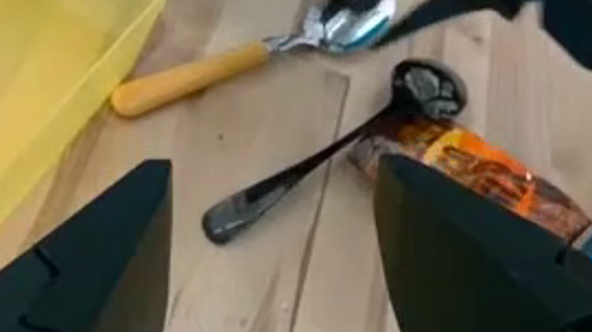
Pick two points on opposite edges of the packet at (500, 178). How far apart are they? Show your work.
Real span: about 11.1 cm
Edge pixels: (366, 136), (573, 201)
Span in the image = sqrt((573 - 366)^2 + (201 - 136)^2) = 217 px
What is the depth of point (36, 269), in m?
0.069
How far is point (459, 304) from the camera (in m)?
0.078
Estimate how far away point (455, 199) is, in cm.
8.8
